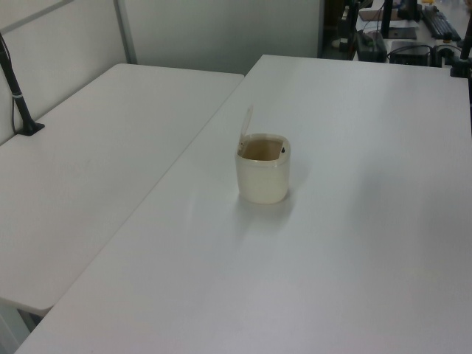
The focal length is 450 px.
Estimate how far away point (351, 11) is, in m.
0.974
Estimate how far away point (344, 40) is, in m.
1.036
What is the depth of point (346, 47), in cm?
104.4
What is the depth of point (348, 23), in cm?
96.8
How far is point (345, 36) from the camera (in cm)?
101.3
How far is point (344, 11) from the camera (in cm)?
97.9
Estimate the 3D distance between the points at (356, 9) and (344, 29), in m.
0.051
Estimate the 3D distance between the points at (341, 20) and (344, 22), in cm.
0.8
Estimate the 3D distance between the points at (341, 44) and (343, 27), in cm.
6.0
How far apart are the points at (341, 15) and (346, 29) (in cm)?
4.3
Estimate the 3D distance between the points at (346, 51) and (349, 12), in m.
0.103
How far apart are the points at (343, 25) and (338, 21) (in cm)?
1.5
